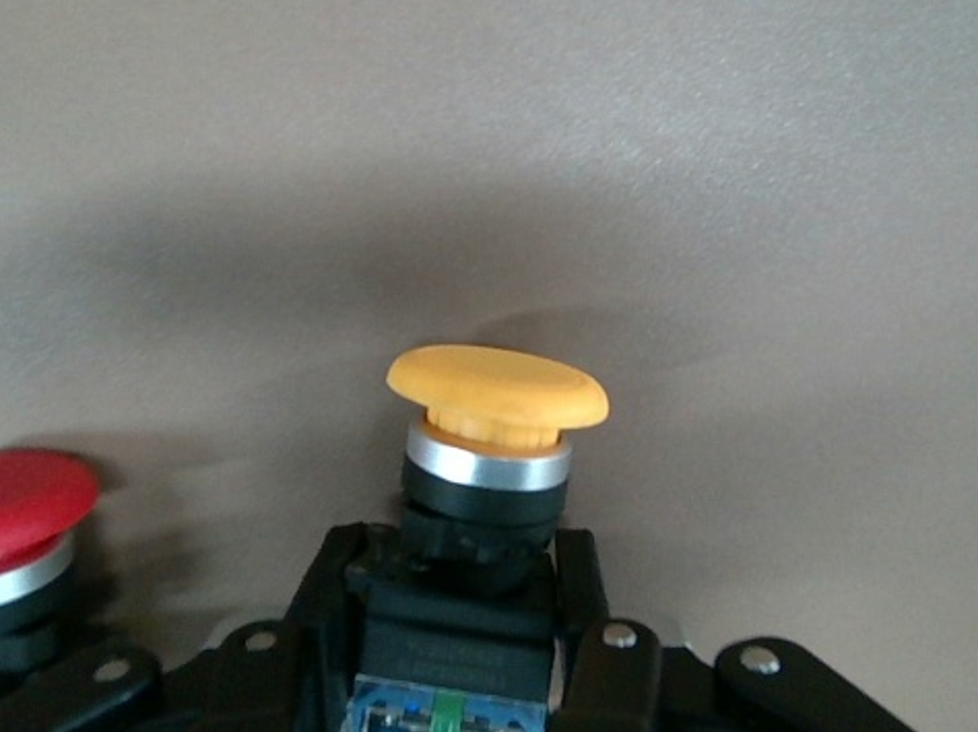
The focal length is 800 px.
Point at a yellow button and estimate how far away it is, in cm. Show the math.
Location: (496, 398)
Edges: (388, 372), (601, 422)
Span in pixels = √((601 − 388)² + (422 − 372)²) = 219 px
Actual span ≈ 3.9 cm
Distance from the camera = focal length × actual span ÷ span in pixels = 800 × 3.9 ÷ 219 = 14.2 cm
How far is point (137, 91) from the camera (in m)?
0.16
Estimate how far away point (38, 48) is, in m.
0.16
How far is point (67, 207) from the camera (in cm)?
16.5
